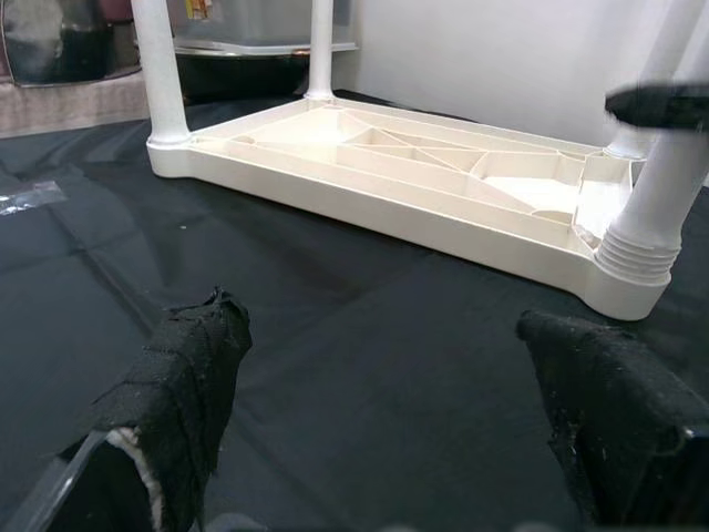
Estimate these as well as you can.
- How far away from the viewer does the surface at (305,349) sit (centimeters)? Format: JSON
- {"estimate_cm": 25.2}
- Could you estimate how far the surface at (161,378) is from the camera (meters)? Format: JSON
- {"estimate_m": 0.067}
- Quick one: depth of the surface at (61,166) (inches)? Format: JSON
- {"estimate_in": 18.9}
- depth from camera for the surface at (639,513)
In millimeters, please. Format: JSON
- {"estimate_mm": 66}
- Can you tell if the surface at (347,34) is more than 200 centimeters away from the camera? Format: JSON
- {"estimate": false}
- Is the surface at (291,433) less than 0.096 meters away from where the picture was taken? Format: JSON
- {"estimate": false}
